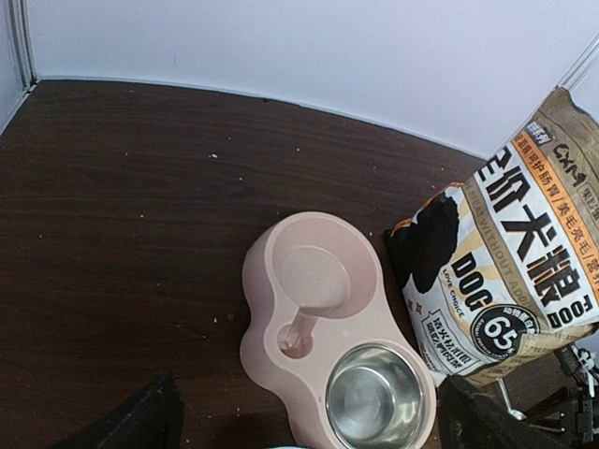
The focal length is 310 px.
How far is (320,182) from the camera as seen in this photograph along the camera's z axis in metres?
0.474

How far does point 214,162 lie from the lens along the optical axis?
0.424 meters

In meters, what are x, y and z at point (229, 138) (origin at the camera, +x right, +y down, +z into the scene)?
(-0.120, -0.146, 0.459)

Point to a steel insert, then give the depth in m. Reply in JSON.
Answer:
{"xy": [379, 408], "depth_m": 0.300}

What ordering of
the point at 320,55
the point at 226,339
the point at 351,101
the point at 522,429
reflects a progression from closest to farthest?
the point at 522,429
the point at 226,339
the point at 320,55
the point at 351,101

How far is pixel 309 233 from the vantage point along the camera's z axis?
373 mm

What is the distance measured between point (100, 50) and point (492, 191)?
641 mm

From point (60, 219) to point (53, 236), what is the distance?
0.024 m

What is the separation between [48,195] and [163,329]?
23.1 cm

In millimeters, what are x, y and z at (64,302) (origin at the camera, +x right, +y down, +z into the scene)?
(-249, 70, 251)

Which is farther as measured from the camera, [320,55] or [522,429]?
[320,55]

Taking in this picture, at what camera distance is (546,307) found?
213 mm

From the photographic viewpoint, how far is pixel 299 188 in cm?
45.2

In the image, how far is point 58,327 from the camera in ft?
0.774

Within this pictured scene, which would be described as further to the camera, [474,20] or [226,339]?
[474,20]

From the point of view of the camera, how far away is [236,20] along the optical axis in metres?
0.439

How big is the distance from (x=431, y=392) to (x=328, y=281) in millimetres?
176

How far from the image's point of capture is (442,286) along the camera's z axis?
0.979 feet
